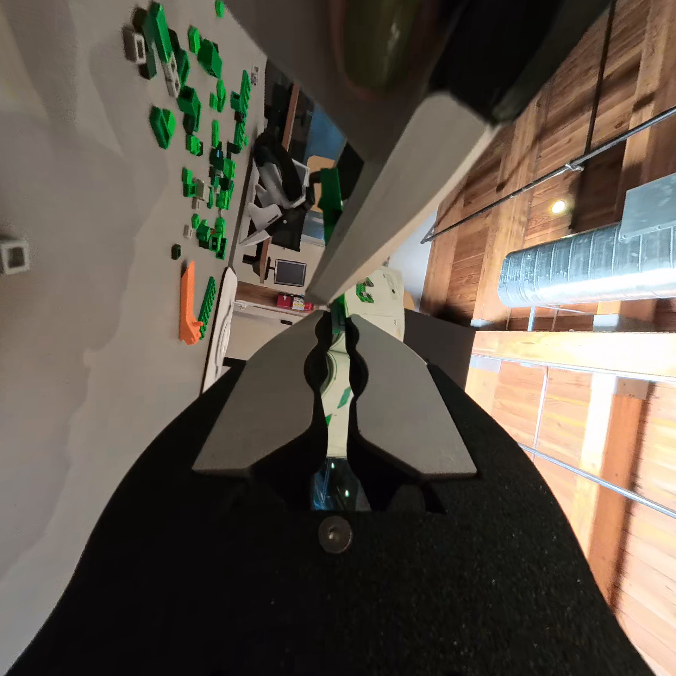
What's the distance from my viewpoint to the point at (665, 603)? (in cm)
Around 176.0 centimeters.
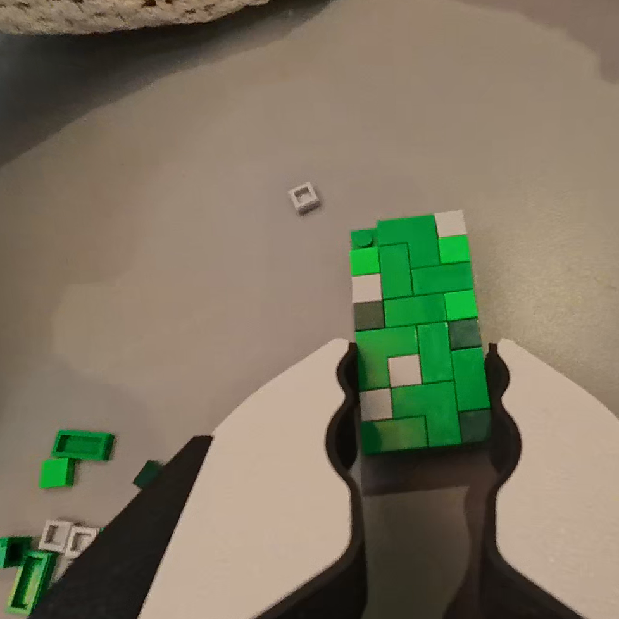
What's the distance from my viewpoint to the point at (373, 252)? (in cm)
Around 14.1 centimeters.
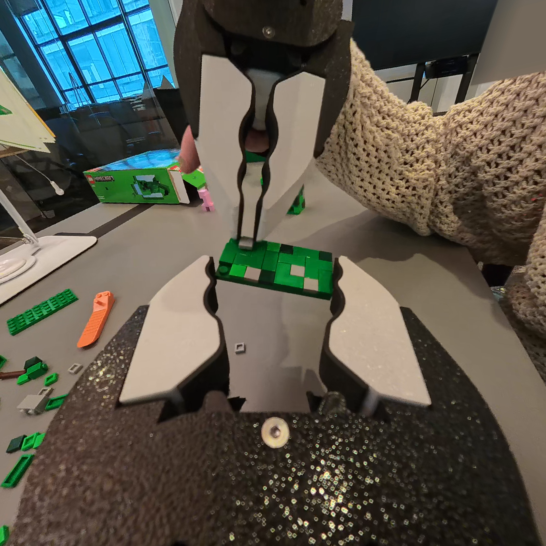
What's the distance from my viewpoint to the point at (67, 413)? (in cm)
Around 5.6 centimeters.
